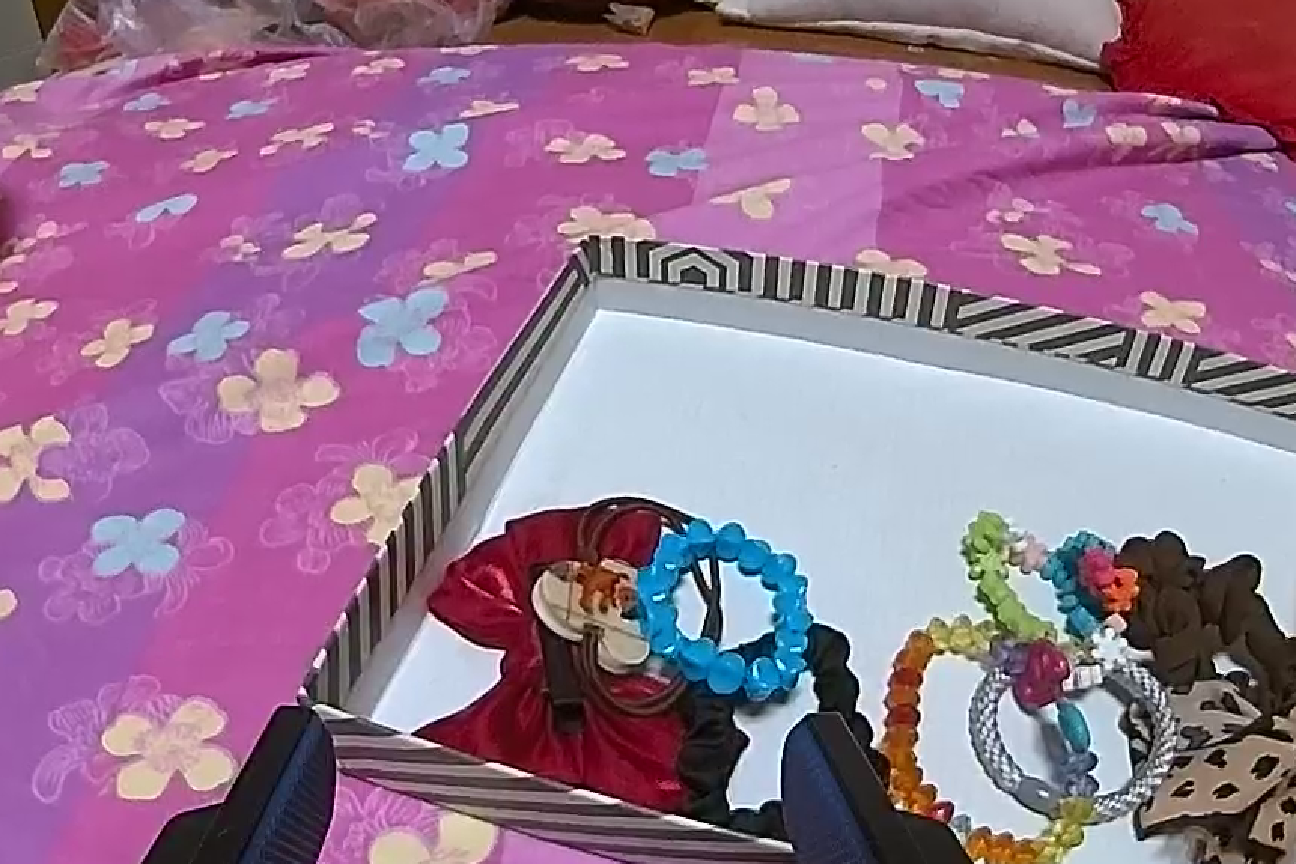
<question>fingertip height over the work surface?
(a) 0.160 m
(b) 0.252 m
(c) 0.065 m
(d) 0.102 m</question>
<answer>(d)</answer>
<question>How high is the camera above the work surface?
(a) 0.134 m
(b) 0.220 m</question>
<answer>(b)</answer>
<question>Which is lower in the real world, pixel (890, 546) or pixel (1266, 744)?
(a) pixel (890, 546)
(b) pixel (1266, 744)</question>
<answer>(a)</answer>
